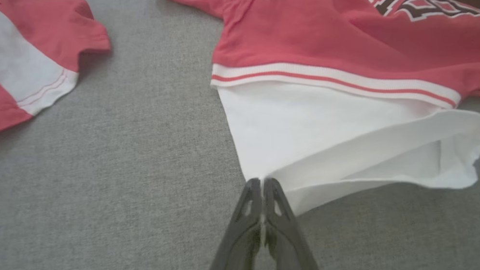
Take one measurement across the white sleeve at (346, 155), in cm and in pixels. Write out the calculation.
Real span ≈ 13.8 cm
Edge pixels: (233, 140), (476, 173)
Span in pixels = √((476 − 233)² + (173 − 140)²) = 245 px
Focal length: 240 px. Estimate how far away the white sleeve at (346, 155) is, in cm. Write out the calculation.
Depth = focal length × real span / span in pixels = 240 × 13.8 / 245 = 13.5 cm
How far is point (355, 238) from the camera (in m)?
0.124
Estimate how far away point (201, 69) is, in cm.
17.1
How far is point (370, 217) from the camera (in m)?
0.128
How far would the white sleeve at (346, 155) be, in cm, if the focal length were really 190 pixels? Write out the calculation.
Depth = focal length × real span / span in pixels = 190 × 13.8 / 245 = 10.7 cm
